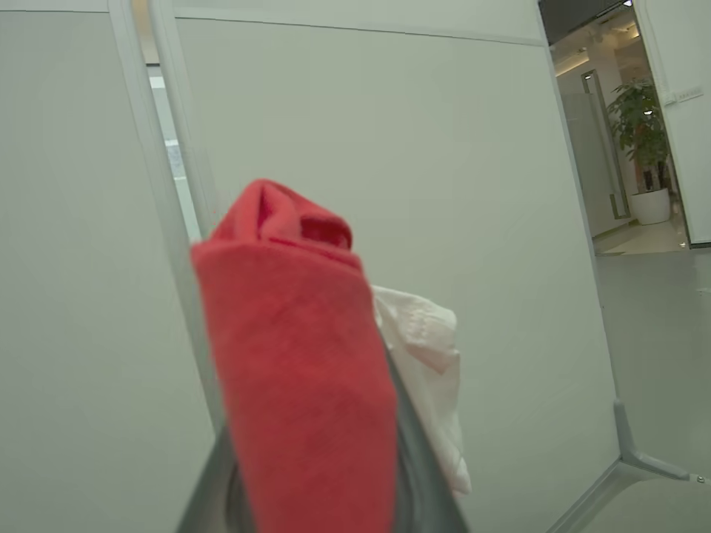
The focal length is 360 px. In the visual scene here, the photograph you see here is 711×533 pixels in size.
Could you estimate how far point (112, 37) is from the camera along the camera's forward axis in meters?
0.463

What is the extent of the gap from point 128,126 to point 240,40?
0.755ft

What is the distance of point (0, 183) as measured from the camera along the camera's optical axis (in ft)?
1.260

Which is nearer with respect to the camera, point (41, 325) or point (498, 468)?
point (41, 325)

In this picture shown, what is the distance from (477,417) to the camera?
744 mm

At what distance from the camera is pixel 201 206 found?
1.657 feet

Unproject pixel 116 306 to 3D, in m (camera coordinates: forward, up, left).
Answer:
(0.442, -0.054, 0.315)

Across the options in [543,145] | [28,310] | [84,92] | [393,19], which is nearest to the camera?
[28,310]

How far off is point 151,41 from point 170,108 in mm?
103

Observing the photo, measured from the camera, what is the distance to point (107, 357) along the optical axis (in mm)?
431

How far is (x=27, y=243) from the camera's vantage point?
396 millimetres

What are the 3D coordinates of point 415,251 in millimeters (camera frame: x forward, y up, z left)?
(696, 29, -112)

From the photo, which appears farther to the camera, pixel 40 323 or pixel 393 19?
pixel 393 19

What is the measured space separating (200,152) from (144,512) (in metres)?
0.499

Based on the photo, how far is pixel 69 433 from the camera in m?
0.403

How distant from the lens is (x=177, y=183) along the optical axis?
1.616 ft

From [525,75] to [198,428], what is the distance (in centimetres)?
102.7

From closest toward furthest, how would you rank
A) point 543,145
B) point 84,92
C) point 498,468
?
point 84,92
point 498,468
point 543,145

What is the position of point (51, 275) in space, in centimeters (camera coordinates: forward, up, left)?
(40.7, -1.2, 38.2)

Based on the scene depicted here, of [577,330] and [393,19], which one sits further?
[577,330]

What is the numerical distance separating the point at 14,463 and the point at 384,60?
842 millimetres

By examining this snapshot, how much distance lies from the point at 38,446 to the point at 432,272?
653 millimetres

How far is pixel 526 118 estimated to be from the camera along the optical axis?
2.937ft
